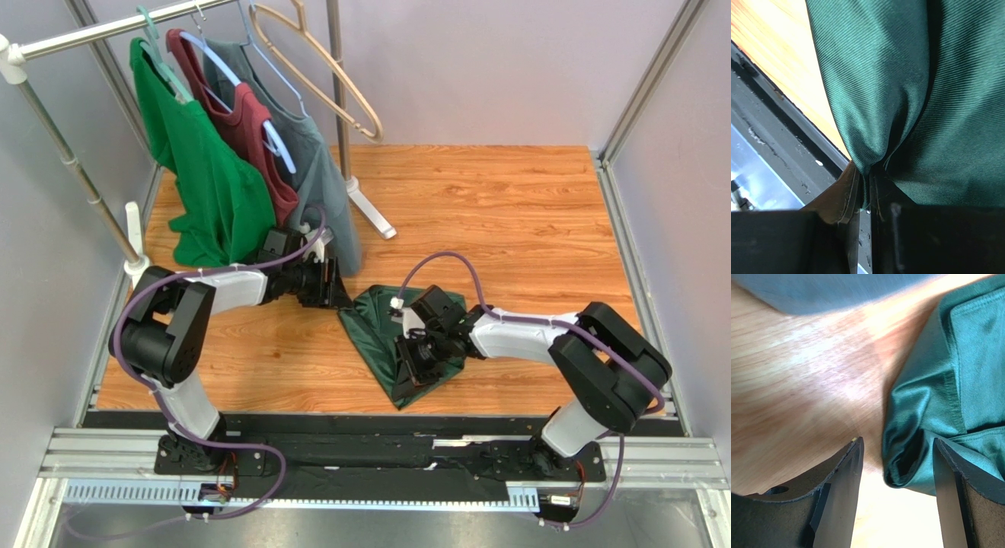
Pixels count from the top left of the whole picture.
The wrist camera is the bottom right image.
Question: Could you check which is nearer to the camera, the napkin at (995, 359) or the grey shirt hem at (823, 291)? Format: JSON
Answer: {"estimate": "grey shirt hem"}

Question: Could you check which is nearer to the camera, the surface at (811, 469) or the surface at (918, 289)? Format: JSON
Answer: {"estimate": "surface at (811, 469)"}

Question: Could you check which is nearer to the camera, the surface at (862, 499) or the surface at (819, 461)? Format: JSON
Answer: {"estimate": "surface at (819, 461)"}

